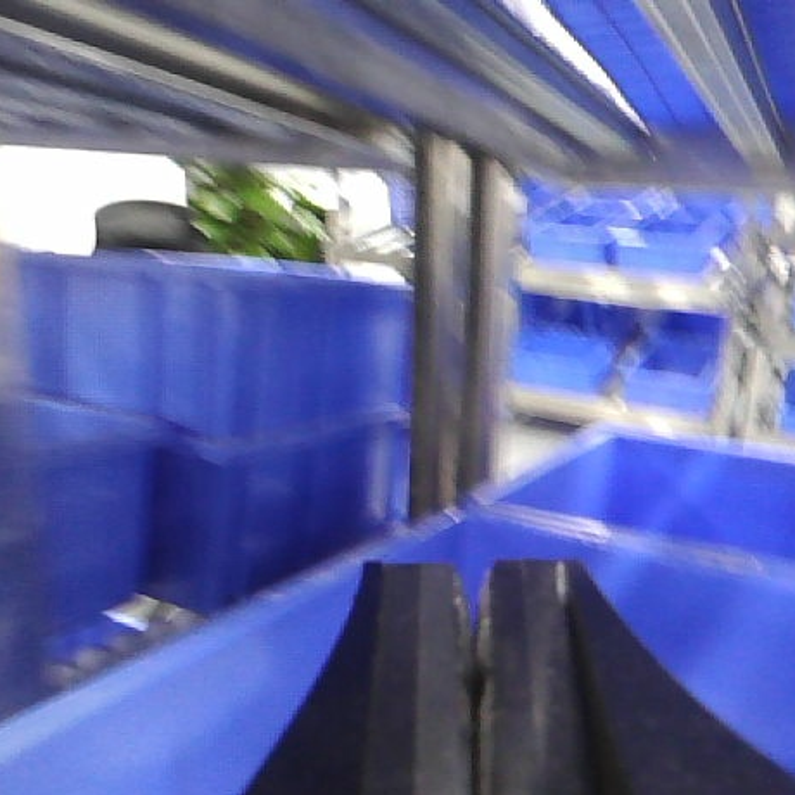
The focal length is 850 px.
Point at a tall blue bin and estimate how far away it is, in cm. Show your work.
Position in the image: (95, 453)
Edge pixels: (94, 408), (112, 606)
Span in the image = √((112 − 94)² + (606 − 408)²) = 199 px
Real span ≈ 17.7 cm
Depth = focal length × real span ÷ span in the image = 850 × 17.7 ÷ 199 = 75.6 cm
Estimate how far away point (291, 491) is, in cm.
85.8
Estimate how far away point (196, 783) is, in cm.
42.7
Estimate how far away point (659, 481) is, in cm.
104.1
